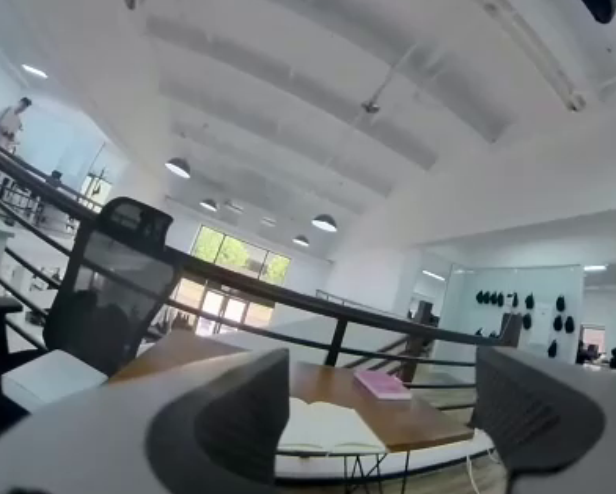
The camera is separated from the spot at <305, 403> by 62 centimeters.
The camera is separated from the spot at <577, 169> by 115 centimeters.
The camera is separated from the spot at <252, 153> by 549 centimeters.
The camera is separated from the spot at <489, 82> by 173 centimeters.
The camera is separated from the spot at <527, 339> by 260 centimeters.
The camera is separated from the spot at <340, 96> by 320 centimeters.
